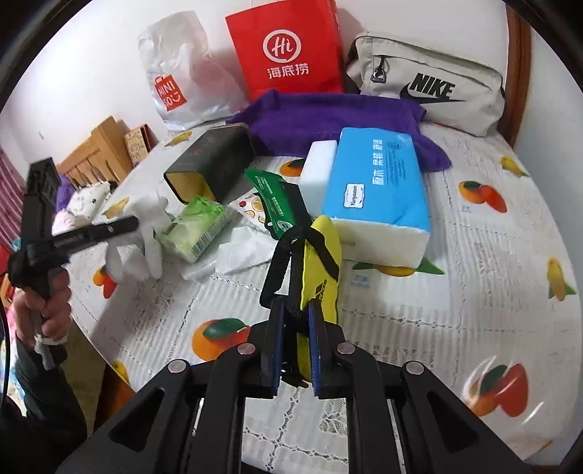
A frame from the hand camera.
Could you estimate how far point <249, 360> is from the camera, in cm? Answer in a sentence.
The estimated depth of point <249, 360> from the camera is 7.0cm.
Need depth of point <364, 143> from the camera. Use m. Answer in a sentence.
Point <364, 143> has a depth from the camera of 0.211m.
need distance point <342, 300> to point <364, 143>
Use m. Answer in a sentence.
The distance separating point <342, 300> and point <364, 143> is roughly 0.160m.
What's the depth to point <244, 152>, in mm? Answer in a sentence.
Point <244, 152> is at a depth of 299mm.
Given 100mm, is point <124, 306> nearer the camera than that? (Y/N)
N
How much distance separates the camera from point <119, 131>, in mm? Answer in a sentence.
The camera is separated from point <119, 131> by 674mm.
